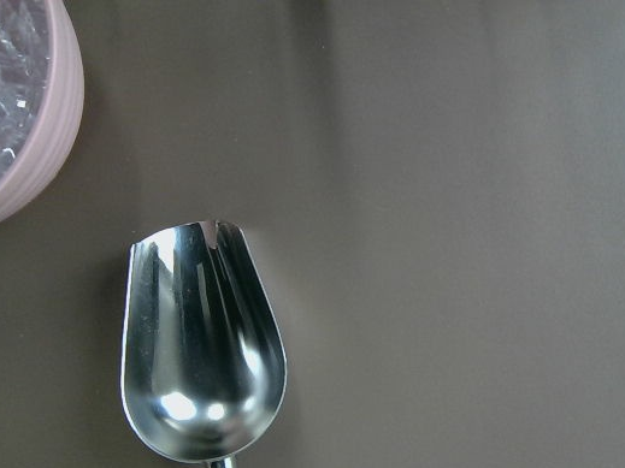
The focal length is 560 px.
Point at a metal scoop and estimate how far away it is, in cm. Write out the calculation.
Pixel: (205, 361)
Edge pixels: (122, 399), (281, 399)
Span in pixels = 281 - 122 = 159 px
Real span ≈ 9.2 cm
Depth = focal length * real span / span in pixels = 560 * 9.2 / 159 = 32.4 cm
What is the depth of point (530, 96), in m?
0.365
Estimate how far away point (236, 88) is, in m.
0.362
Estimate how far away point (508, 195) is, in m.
0.365
